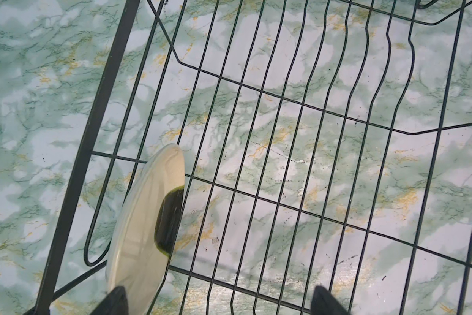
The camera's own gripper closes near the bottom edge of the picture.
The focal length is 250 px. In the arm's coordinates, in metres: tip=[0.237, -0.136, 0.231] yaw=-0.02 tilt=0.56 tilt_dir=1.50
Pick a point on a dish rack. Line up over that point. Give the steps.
Dish rack: pixel (276, 62)
Where the gripper would land: (209, 216)
Error right in the picture ≈ 0.085 m
Error up in the picture ≈ 0.181 m
Picture right, in the arm's axes = (cos(yaw), sin(yaw)) = (cos(-0.02), sin(-0.02)) = (1.000, -0.020)
Picture up, in the arm's axes = (-sin(yaw), cos(yaw)) = (0.020, 1.000)
Move = error right × picture right + error up × picture up = 0.085 × (1.000, -0.020) + 0.181 × (0.020, 1.000) = (0.089, 0.179) m
Target = tip + move = (0.237, -0.136) + (0.089, 0.179) = (0.326, 0.043) m
Distance to move = √(0.089² + 0.179²) = 0.200 m
Already lined up (within 0.02 m)? 0.200 ≥ 0.02, so no
